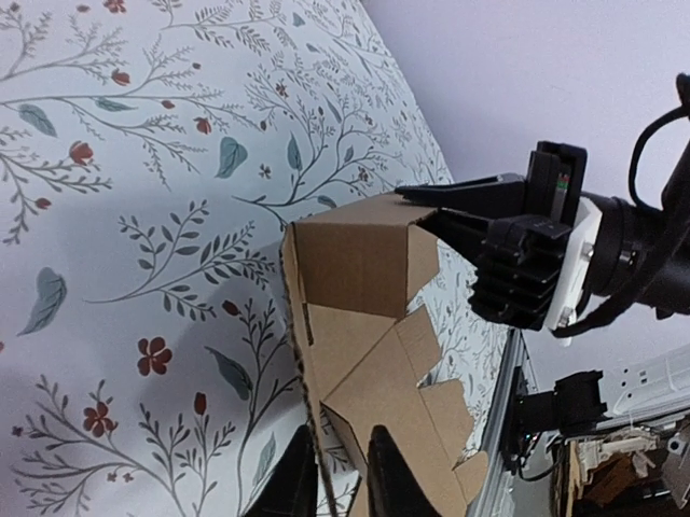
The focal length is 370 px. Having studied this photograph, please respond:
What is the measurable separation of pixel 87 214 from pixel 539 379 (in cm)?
83.3

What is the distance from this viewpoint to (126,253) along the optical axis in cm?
13.7

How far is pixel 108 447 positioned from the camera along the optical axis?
104mm

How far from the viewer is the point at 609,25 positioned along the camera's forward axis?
416 millimetres

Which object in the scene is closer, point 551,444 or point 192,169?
point 192,169

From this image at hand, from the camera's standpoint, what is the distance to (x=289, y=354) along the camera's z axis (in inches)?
7.62

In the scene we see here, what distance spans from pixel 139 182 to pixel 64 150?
0.040 meters

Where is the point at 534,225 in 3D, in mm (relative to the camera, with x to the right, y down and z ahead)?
(65, -9, 112)

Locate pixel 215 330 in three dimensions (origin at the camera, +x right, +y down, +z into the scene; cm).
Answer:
(-5.9, 3.6, 16.2)

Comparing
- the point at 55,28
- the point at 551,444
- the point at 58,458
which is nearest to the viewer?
the point at 58,458

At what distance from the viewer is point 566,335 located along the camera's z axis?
0.115 meters

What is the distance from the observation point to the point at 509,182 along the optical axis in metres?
0.169

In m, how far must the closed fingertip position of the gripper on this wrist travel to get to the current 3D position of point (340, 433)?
0.122

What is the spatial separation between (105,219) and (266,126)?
0.137 m

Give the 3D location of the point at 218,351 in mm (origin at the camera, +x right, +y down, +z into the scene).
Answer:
(-57, 46, 159)

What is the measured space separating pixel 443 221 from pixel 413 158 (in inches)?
11.00

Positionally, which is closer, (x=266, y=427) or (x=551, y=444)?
(x=266, y=427)

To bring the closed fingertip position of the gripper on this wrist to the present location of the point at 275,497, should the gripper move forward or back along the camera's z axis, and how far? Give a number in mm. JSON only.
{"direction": "back", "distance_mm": 32}

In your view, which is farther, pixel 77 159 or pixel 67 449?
pixel 77 159

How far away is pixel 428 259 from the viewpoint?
179mm

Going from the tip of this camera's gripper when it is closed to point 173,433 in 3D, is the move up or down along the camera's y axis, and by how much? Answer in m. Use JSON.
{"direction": "down", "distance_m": 0.022}

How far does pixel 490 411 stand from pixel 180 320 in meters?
0.410

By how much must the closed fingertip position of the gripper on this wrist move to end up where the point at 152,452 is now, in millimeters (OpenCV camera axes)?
(-75, 27, 25)

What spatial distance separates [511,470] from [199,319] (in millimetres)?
475

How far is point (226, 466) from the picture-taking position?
0.459 ft

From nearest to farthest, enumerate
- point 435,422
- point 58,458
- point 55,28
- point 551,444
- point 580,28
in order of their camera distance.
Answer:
point 58,458
point 55,28
point 435,422
point 580,28
point 551,444

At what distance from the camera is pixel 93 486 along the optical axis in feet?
0.306
